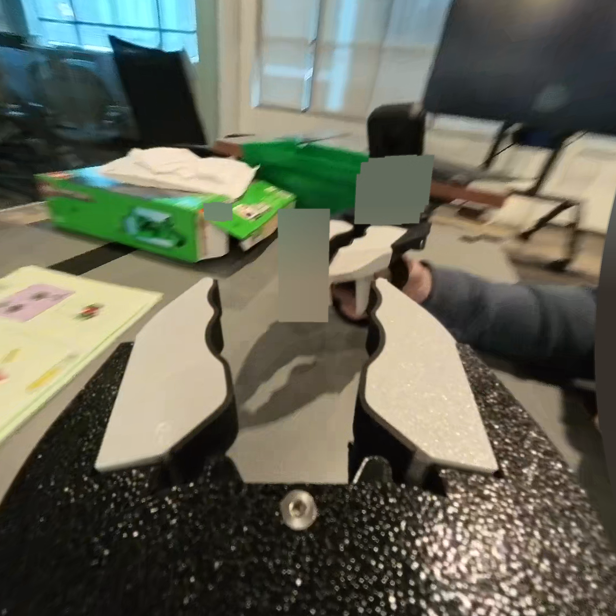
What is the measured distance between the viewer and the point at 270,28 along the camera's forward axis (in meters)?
3.467

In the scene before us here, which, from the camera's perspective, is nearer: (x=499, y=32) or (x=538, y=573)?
(x=538, y=573)

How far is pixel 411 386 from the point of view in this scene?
7.8 centimetres

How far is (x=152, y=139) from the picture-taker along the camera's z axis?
3.650 feet

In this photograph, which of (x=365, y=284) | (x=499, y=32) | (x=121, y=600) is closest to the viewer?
(x=121, y=600)

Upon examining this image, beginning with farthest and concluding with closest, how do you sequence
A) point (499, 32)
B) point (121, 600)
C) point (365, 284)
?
point (499, 32) → point (365, 284) → point (121, 600)

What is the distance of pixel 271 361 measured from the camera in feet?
0.942

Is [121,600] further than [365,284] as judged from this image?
No

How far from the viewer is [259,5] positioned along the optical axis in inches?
131.83

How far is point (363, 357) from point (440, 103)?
269.3 cm

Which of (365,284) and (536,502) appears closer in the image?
(536,502)

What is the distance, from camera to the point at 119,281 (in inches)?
14.14

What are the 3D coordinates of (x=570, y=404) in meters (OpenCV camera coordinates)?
(0.247, 0.090, 0.299)

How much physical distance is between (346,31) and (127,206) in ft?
13.721

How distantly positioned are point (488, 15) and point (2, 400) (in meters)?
2.980

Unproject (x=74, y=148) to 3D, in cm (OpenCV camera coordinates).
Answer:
(-227.8, -155.8, 277.9)

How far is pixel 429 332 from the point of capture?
97mm

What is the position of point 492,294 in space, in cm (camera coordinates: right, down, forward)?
(18.2, -1.5, 30.7)

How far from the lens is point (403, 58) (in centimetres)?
326.7

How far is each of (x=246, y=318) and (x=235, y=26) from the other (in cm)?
458.0

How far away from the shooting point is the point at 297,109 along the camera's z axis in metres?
3.820

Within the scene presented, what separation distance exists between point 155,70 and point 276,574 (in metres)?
1.596
